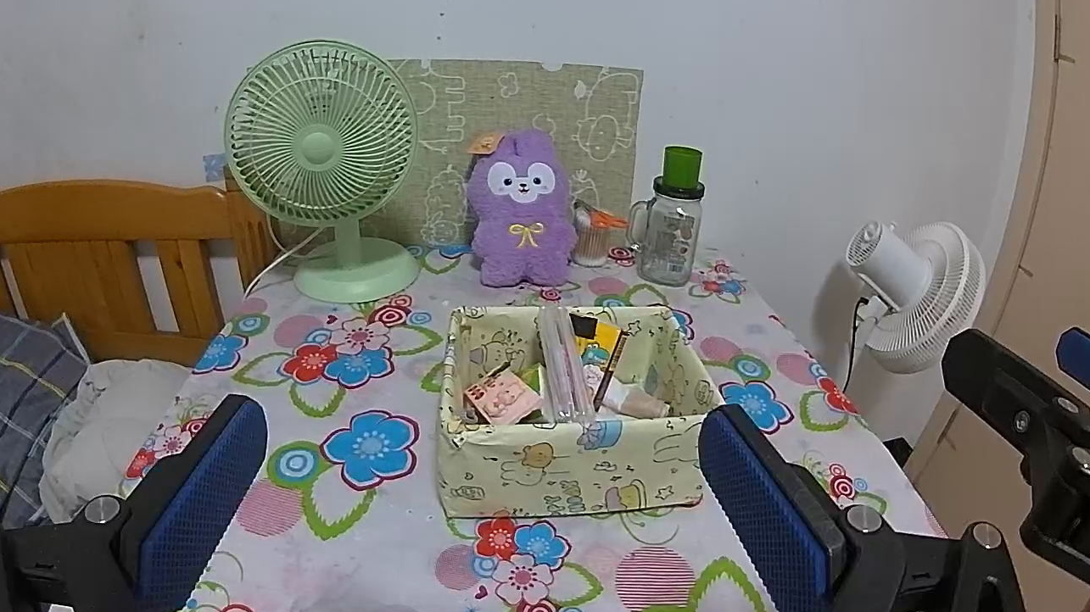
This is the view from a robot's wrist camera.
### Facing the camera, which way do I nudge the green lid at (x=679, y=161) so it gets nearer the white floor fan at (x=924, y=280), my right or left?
Left

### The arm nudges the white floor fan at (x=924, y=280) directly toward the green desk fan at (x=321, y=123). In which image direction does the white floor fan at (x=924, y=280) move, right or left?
Left

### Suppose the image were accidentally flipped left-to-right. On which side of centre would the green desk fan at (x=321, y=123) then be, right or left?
Right

